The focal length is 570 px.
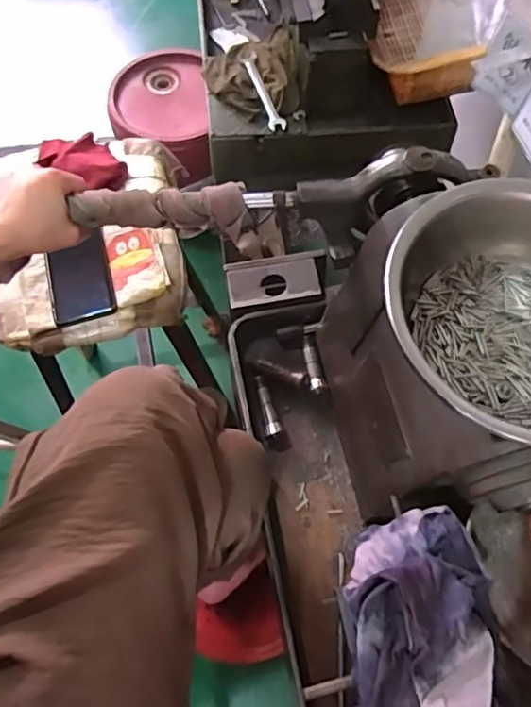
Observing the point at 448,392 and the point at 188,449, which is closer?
the point at 448,392

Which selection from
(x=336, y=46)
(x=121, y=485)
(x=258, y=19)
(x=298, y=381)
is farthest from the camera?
(x=258, y=19)

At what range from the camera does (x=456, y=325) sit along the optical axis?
1.298 feet

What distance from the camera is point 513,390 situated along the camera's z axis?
37.5 cm

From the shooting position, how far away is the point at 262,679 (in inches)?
45.76

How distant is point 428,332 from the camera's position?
0.393 metres

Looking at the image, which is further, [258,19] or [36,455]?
[258,19]

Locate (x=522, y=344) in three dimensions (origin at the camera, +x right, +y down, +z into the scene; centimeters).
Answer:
(17.9, -0.7, 38.9)

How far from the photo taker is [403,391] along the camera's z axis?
458 mm

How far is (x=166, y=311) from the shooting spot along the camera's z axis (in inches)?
30.32

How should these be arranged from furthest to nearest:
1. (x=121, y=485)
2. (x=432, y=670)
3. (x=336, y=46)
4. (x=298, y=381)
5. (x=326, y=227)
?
(x=336, y=46) → (x=298, y=381) → (x=326, y=227) → (x=121, y=485) → (x=432, y=670)

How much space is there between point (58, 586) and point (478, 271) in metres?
0.358

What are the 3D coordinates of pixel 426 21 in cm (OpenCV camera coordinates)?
(27.2, -56.0, 92.4)

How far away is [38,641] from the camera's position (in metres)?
0.380

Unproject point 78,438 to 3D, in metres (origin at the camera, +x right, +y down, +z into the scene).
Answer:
(-0.132, 0.060, 0.419)

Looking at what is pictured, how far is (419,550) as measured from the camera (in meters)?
0.393

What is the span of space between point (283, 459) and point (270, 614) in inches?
13.02

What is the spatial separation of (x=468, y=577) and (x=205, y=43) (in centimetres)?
90.7

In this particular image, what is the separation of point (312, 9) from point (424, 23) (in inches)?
11.16

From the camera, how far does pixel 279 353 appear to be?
71.8cm

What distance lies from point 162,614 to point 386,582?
16.6cm

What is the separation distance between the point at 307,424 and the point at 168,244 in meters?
0.310

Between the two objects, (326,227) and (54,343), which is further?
(54,343)
